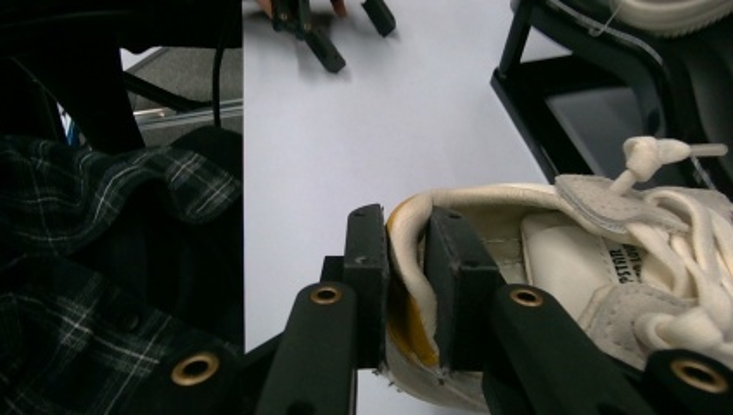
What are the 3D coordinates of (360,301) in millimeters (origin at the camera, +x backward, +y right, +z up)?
(-77, -1, -19)

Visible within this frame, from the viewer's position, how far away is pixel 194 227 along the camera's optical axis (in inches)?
13.72

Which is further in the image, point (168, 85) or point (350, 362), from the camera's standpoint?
point (168, 85)

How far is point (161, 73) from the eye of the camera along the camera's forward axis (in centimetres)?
141.8

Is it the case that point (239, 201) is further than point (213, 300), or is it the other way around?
point (239, 201)

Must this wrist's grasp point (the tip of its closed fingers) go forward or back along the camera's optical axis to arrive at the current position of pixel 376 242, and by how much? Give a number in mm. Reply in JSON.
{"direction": "back", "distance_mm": 26}

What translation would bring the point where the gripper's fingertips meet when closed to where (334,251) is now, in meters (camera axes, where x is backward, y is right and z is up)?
(-0.153, -0.031, -0.025)

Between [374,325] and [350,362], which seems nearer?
[350,362]

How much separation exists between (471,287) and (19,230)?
12.80 inches

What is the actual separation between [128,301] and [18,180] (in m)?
0.14

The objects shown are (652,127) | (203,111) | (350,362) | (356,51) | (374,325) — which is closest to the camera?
(350,362)

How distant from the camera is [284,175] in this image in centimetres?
30.7

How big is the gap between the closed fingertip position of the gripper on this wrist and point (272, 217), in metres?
0.19

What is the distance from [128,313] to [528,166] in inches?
12.68

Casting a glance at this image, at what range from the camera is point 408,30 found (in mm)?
413

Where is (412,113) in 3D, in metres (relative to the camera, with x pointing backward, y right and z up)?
(-0.341, 0.042, 0.085)

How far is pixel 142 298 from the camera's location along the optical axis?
281 millimetres

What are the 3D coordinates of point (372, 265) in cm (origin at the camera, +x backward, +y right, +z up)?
(-7.7, 0.1, -1.2)

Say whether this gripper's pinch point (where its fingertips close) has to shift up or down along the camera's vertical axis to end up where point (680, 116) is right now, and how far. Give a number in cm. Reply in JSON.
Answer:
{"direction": "up", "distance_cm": 5.0}

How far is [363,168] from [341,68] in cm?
12.2

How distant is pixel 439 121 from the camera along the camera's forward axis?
33.3cm

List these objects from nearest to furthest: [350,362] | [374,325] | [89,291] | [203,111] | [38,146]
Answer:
[350,362] → [374,325] → [89,291] → [38,146] → [203,111]

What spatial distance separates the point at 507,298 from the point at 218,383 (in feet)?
0.16

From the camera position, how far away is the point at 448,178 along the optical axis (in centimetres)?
29.8

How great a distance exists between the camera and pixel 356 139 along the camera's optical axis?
1.069 feet

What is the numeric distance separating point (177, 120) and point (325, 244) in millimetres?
1230

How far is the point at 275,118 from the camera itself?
0.34 m
